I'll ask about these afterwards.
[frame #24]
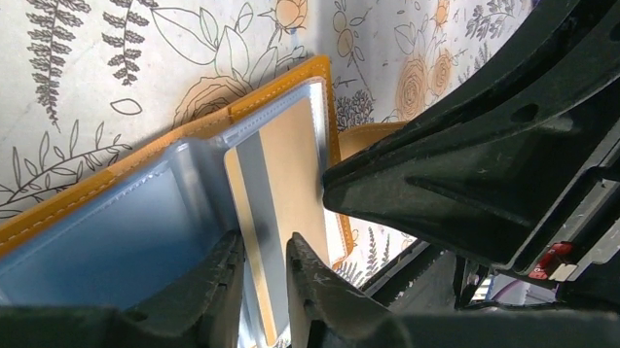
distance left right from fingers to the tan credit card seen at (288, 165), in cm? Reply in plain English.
The sideways correction needed to align the end effector with the tan credit card seen at (288, 165) is 0.9 centimeters to the right.
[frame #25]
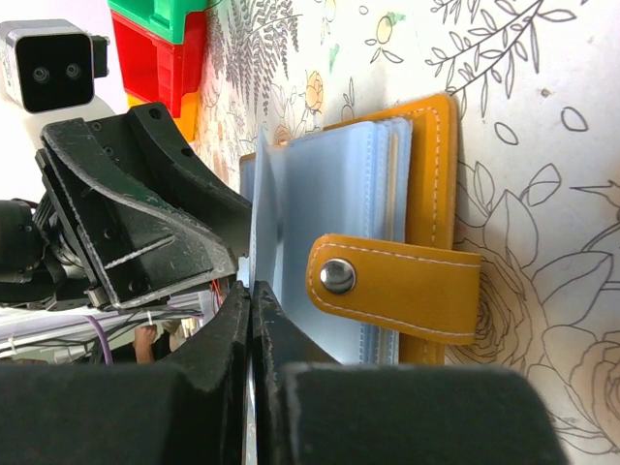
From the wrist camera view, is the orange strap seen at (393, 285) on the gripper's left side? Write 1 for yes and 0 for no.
0
